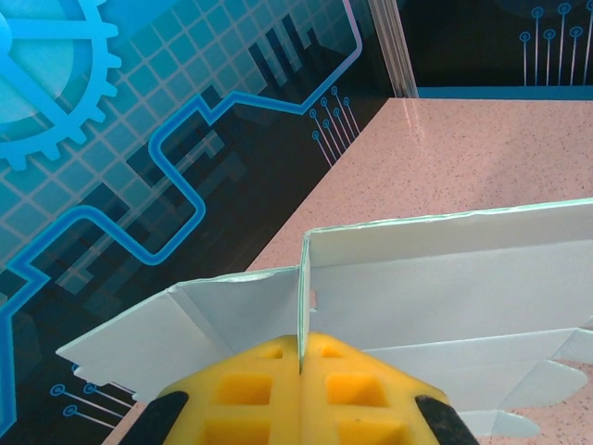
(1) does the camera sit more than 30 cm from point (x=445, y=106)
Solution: yes
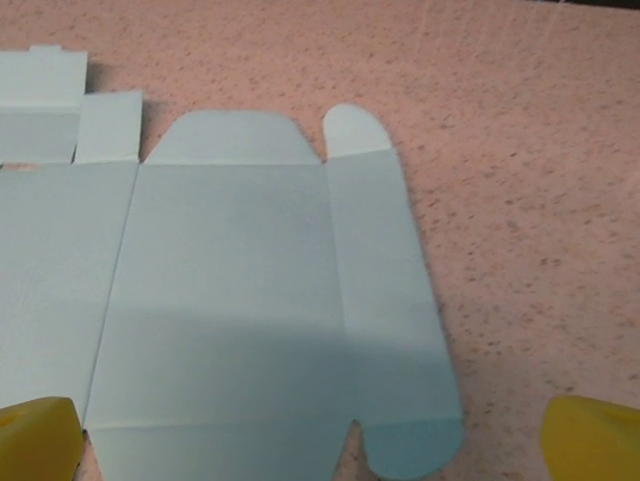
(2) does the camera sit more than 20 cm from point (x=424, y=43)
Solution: yes
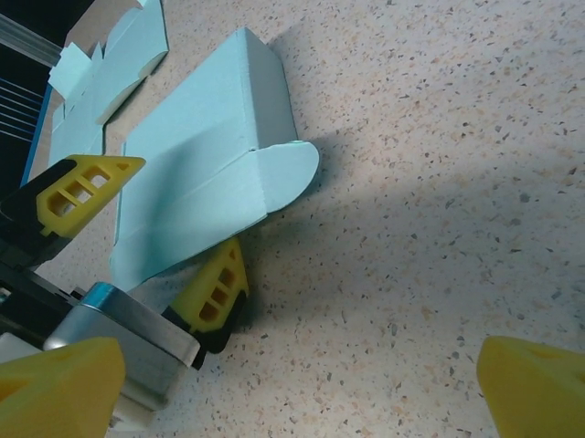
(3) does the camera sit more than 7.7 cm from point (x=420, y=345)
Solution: yes
